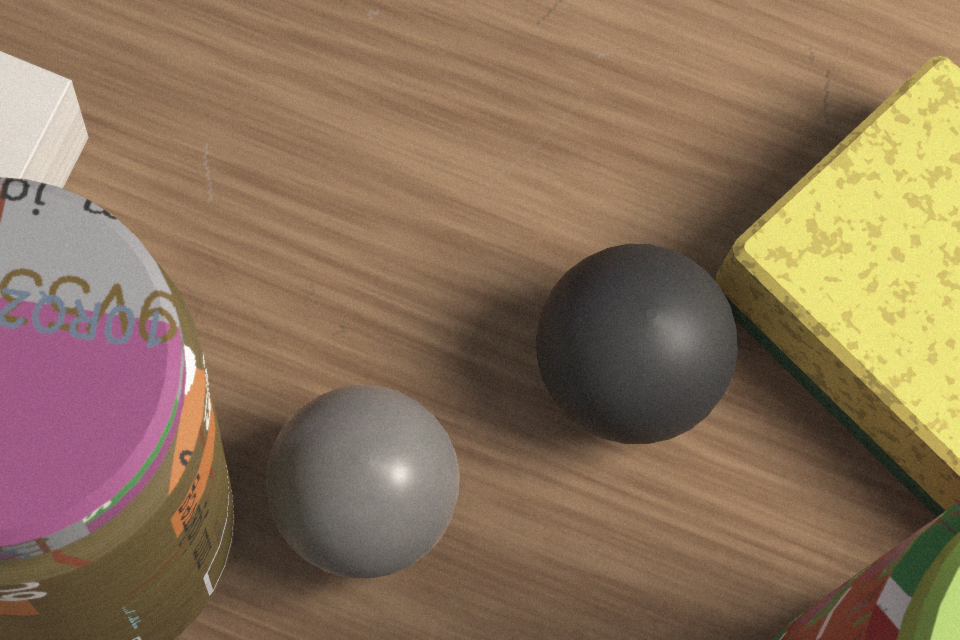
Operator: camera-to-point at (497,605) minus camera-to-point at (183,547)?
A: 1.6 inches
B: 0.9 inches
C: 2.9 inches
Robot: C
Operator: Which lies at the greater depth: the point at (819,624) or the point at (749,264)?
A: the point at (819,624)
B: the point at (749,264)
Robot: B
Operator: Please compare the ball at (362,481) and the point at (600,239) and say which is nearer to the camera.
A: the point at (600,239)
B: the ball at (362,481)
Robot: B
